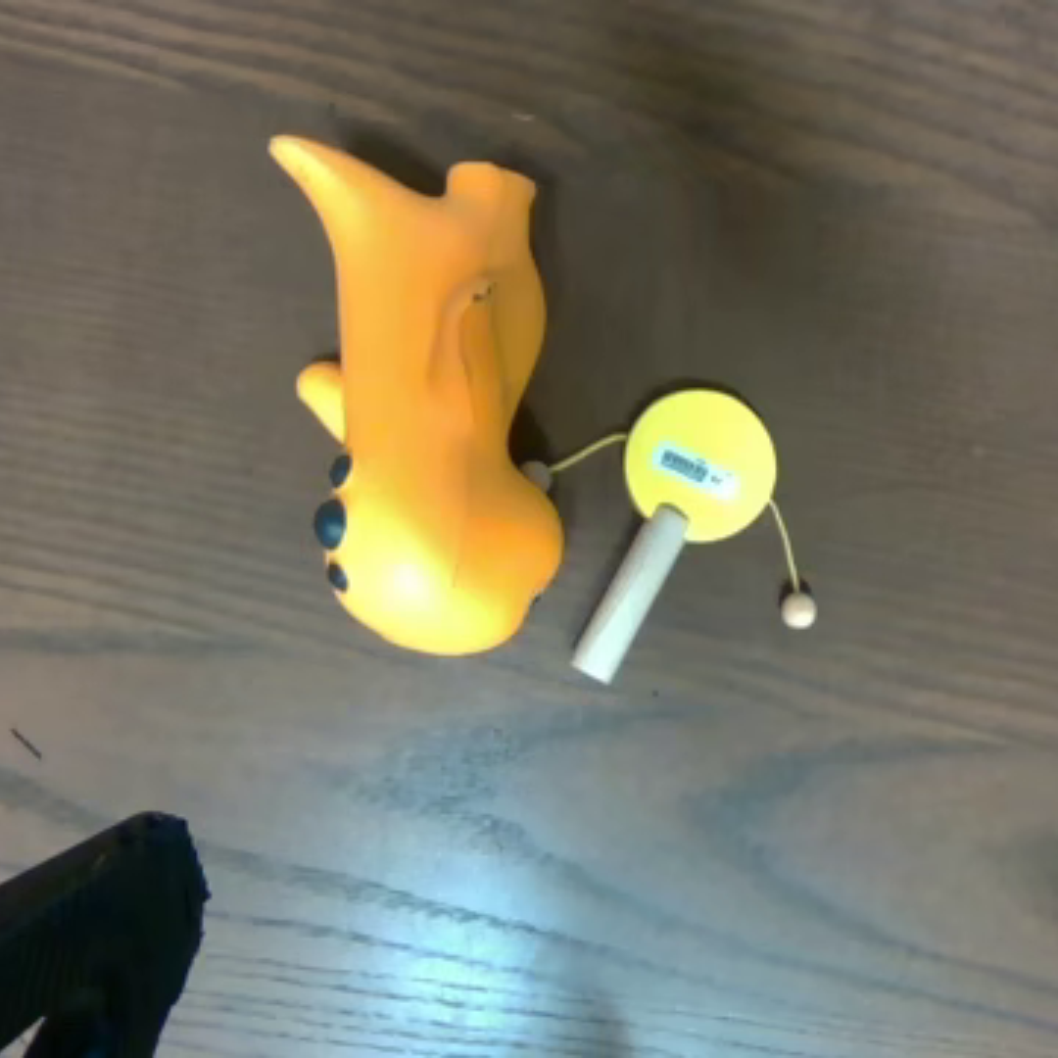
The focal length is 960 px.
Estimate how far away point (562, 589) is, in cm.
31.8
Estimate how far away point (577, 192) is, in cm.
32.6
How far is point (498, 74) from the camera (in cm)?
32.8
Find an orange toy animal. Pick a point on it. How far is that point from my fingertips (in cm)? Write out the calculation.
Where the fingertips would meet: at (626, 868), depth ~ 9.5 cm
Orange toy animal: at (436, 524), depth ~ 25.2 cm
Ahead = object depth - fingertip depth = 25.2 - 9.5 = 15.7 cm
Right of the fingertips ~ -5.2 cm
Down from the fingertips ~ -3.5 cm
Distance = sqrt(ahead**2 + right**2 + down**2) = sqrt(15.7**2 + (-5.2)**2 + (-3.5)**2) = 16.9 cm
